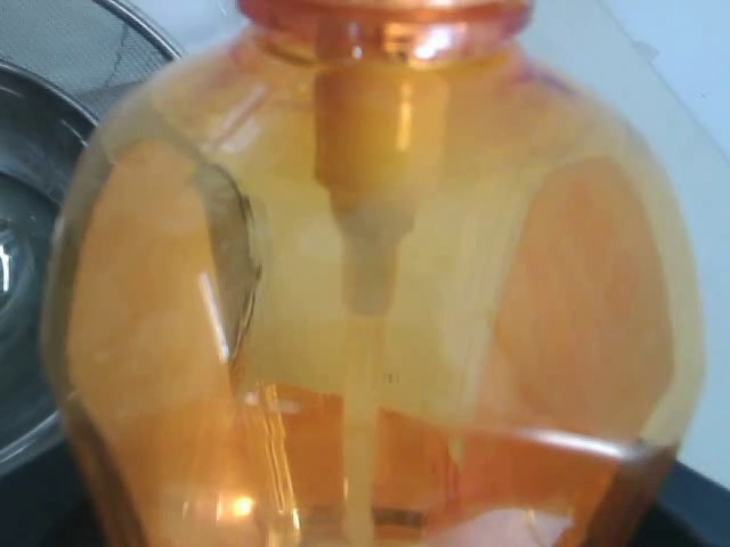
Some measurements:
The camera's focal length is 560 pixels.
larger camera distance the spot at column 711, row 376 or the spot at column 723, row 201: The spot at column 723, row 201.
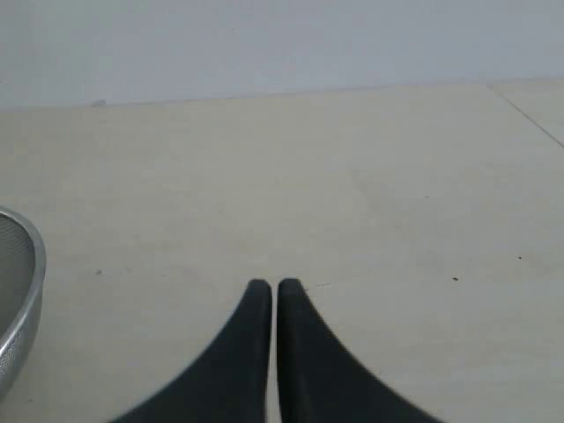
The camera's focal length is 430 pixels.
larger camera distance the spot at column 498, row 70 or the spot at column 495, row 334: The spot at column 498, row 70.
